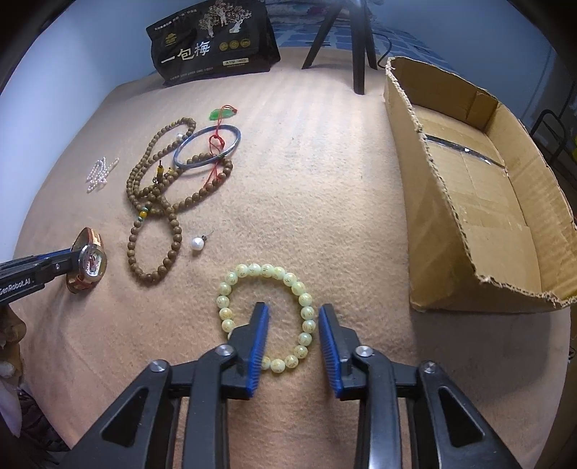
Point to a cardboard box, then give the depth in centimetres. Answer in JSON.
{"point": [479, 217], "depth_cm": 13.0}
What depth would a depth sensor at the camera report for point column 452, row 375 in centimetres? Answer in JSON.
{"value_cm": 9.6}
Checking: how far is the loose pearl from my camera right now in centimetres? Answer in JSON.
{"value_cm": 14.0}
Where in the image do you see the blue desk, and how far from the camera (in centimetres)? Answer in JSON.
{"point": null, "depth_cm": null}
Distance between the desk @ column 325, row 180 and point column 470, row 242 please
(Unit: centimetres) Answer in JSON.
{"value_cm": 12.1}
